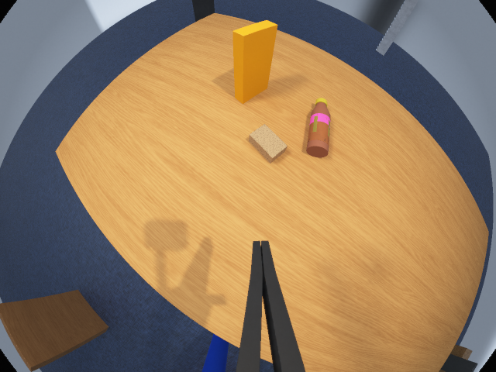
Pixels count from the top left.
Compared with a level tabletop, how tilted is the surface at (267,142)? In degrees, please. 0
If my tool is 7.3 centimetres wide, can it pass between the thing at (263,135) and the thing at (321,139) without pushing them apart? no
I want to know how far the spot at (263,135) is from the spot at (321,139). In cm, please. 12.0
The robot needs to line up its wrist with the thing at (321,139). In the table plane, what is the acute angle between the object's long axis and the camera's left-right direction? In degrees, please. 75
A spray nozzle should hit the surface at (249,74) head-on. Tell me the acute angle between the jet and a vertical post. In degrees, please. 90
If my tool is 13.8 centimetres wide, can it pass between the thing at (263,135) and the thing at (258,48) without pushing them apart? no
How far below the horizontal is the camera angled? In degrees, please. 75
